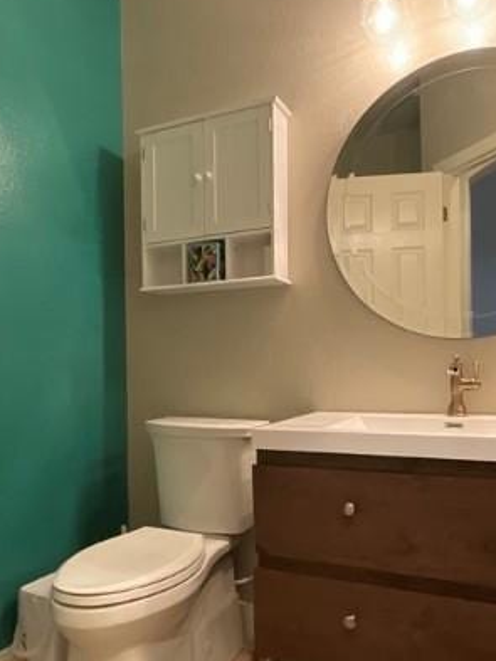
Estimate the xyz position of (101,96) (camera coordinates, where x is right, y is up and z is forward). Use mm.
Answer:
(-573, 909, 2160)

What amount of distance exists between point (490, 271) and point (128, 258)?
1398 millimetres

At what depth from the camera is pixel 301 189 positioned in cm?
188

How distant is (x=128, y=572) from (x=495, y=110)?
68.2 inches

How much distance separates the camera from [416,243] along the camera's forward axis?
1.70m

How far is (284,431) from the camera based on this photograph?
1.30 metres

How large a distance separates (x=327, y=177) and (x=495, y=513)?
1.24 meters

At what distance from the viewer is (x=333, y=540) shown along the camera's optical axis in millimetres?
1218

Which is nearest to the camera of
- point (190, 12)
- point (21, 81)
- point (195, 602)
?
point (195, 602)

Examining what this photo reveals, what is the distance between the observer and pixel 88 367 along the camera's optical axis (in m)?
1.98

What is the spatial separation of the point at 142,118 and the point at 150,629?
1.91 meters

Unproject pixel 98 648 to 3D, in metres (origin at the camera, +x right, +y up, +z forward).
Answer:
(-0.38, -0.82, 1.26)

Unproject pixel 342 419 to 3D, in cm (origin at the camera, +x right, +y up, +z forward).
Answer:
(30, -29, 156)

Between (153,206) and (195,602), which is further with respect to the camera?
(153,206)

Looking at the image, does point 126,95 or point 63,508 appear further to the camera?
point 126,95

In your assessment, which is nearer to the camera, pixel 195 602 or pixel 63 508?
pixel 195 602

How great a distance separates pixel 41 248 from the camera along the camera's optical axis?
1.82 metres

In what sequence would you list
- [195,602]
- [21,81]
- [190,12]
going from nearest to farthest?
[195,602] < [21,81] < [190,12]

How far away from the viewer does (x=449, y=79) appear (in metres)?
1.67

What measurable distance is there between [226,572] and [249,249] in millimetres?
1162

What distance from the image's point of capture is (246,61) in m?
2.02

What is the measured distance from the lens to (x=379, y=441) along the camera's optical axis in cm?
118

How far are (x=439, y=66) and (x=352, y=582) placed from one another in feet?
5.15
